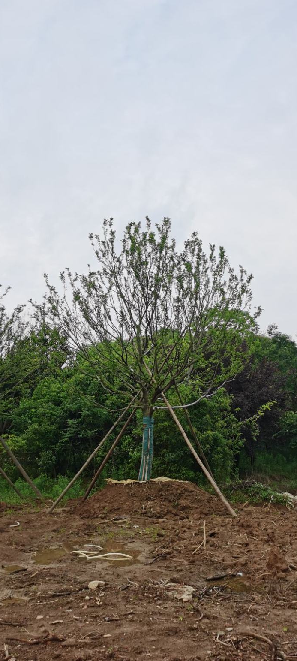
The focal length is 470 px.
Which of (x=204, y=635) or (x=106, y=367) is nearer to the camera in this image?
(x=204, y=635)

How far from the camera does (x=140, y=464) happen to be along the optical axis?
11104mm

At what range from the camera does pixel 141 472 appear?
10033mm

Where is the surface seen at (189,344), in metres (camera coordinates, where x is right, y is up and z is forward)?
(0.94, -0.32, 10.97)

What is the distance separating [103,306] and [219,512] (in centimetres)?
459

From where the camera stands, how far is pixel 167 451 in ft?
38.8

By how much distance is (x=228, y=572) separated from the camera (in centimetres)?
496

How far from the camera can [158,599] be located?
4.26 m

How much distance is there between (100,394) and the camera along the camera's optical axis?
14.8 metres

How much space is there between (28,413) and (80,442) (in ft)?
6.13

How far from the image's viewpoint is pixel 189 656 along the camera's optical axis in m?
3.08

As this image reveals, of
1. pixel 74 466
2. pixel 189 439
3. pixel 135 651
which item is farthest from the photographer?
pixel 74 466

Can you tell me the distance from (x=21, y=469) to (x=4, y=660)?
25.8 ft

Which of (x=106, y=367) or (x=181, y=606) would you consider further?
(x=106, y=367)

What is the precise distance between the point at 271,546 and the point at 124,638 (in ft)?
9.65

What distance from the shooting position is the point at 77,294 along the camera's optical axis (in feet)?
33.4

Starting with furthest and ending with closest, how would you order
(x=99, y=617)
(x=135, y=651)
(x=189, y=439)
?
(x=189, y=439)
(x=99, y=617)
(x=135, y=651)

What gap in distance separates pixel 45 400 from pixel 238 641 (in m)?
12.2

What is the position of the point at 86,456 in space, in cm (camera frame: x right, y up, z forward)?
(-190, -387, 1464)

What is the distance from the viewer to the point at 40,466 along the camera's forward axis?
14768 mm

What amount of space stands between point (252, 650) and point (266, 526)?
13.0 feet

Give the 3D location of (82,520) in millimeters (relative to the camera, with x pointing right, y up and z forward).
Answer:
(-1123, -3217, 8042)

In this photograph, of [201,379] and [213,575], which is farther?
[201,379]
